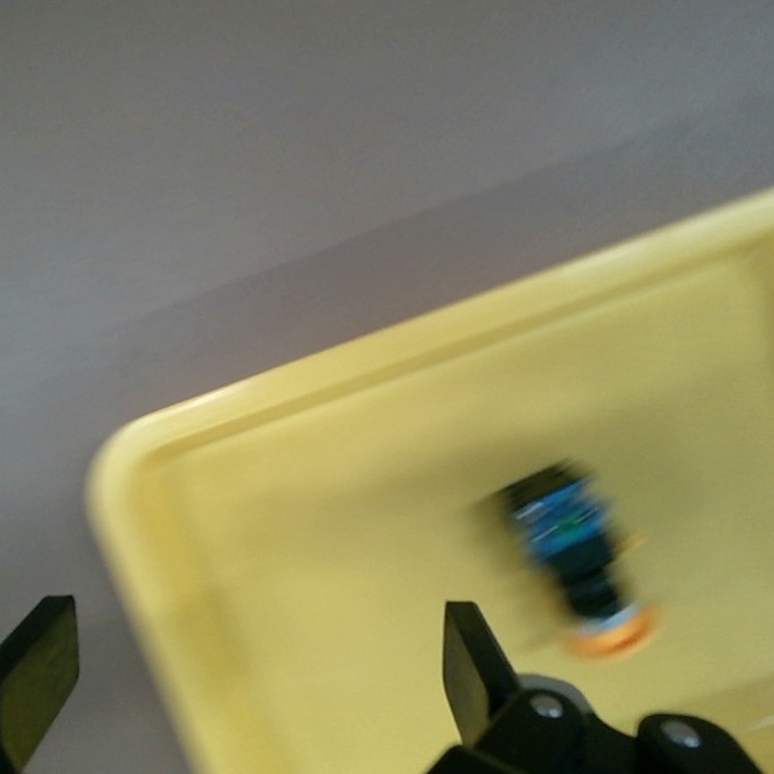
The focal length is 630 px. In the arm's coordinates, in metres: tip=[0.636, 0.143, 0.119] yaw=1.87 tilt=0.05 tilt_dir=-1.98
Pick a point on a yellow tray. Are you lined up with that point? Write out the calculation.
Yellow tray: at (292, 520)
Spot straight below the gripper: (292, 498)
Error right in the image ≈ 0.000 m
Error up in the image ≈ -0.010 m
Image right, in the arm's axes = (cos(yaw), sin(yaw)) = (cos(1.87), sin(1.87)) = (-0.295, 0.956)
Image up, in the arm's axes = (-sin(yaw), cos(yaw)) = (-0.956, -0.295)
Move = error right × image right + error up × image up = 0.000 × (-0.295, 0.956) + (-0.010) × (-0.956, -0.295) = (0.010, 0.003) m
New position = tip + move = (0.636, 0.143) + (0.010, 0.003) = (0.646, 0.146) m
Length of the move = √(0.010² + 0.003²) = 0.010 m
Lined up (within 0.02 m)? 0.010 < 0.02, so yes
